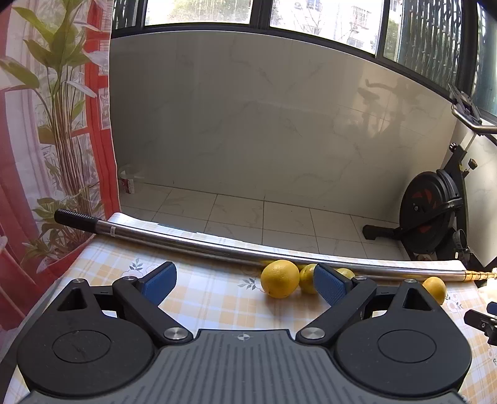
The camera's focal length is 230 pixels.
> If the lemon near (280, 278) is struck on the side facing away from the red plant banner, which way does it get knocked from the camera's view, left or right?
left
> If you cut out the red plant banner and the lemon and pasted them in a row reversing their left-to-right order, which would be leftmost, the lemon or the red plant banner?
the lemon
